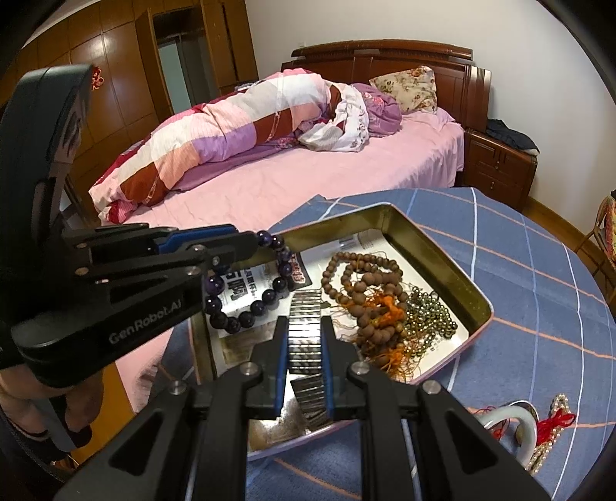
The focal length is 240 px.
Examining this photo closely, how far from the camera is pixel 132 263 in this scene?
82 millimetres

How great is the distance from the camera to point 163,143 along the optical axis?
2.155ft

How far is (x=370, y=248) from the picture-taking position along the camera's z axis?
234 mm

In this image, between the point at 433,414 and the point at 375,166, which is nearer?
the point at 433,414

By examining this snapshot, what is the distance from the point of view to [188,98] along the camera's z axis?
251.5 centimetres

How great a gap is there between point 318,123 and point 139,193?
737 mm

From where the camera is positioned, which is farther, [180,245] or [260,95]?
[260,95]

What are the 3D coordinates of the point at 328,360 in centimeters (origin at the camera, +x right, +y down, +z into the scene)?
(1.1, 3.7, 8.5)

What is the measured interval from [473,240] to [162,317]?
0.972 feet

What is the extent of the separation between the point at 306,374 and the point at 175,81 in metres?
3.779

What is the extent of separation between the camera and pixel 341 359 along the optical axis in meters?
0.085

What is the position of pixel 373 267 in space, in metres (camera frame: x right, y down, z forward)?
(0.068, 0.003, 0.212)

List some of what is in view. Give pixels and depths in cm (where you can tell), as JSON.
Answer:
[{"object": "white bangle", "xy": [516, 420]}, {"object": "bracelet", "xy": [253, 310]}, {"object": "metal link watch band", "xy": [305, 328]}, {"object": "rolled striped quilt", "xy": [231, 131], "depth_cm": 71.2}]

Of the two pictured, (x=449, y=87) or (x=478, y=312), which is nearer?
(x=478, y=312)

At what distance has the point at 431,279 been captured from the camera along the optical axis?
0.620ft

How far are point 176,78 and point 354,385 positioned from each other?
3813 millimetres

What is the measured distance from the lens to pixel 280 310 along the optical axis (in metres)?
0.195

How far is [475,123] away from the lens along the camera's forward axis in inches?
40.02
